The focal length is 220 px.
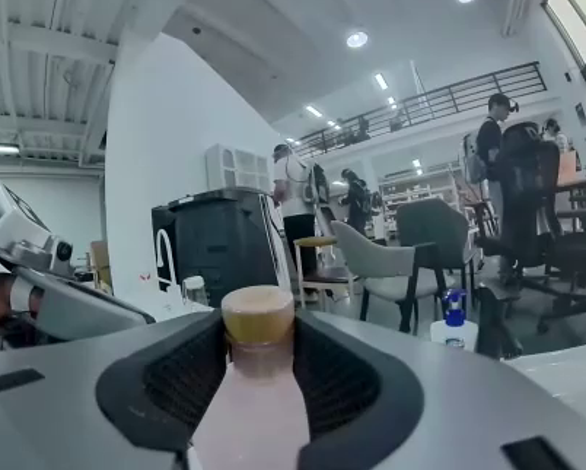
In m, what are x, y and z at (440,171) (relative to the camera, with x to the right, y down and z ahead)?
(3.869, -1.502, 5.100)

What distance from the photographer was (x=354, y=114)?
5.795 m

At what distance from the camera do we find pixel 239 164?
108.61 inches

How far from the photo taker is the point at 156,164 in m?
1.959

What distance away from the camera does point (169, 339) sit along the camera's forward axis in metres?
0.068

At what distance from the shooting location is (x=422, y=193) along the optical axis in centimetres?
555.1

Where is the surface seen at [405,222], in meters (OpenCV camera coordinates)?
(0.696, -0.062, 1.309)

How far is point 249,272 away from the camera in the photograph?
1.248 m

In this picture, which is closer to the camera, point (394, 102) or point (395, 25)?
point (395, 25)

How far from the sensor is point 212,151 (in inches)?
98.57

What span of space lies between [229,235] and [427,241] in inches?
45.24

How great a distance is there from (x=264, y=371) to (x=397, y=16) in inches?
261.92

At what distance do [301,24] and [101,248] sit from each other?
18.999 feet

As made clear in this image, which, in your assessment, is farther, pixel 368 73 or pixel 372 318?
pixel 368 73

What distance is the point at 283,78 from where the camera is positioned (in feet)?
17.093

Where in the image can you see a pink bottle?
[252,441]

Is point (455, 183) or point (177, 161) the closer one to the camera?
point (177, 161)

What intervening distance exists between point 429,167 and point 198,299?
637.3cm
